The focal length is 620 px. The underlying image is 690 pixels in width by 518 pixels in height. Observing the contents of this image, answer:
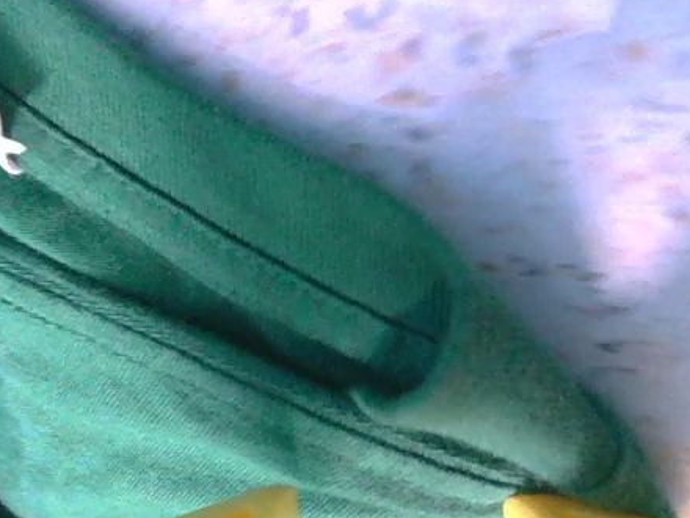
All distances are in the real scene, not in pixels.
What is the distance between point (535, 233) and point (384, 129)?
0.068ft

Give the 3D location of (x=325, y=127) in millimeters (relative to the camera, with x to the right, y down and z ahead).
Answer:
(-2, -16, 74)

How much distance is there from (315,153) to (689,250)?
0.044m

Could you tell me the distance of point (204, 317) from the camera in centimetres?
9.2

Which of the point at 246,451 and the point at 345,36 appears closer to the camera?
the point at 345,36

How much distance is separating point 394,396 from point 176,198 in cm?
3.8

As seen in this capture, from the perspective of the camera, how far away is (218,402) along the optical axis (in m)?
0.093

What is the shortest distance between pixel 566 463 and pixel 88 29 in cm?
8.0

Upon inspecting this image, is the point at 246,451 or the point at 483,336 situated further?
the point at 246,451

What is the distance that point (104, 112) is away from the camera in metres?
0.081

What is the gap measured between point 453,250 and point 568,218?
0.55 inches

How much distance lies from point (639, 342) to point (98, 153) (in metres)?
0.071

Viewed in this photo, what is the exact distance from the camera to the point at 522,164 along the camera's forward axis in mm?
65

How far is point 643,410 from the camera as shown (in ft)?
0.240

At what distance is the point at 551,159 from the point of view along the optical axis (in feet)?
0.208

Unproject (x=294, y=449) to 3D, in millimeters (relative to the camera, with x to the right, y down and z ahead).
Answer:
(-7, 29, 91)

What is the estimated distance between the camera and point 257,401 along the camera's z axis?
90 millimetres

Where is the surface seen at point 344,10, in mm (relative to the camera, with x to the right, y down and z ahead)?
(0, -26, 66)

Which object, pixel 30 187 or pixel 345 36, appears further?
pixel 30 187

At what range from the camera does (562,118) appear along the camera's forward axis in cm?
6.1

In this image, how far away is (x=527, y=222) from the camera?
2.69 inches
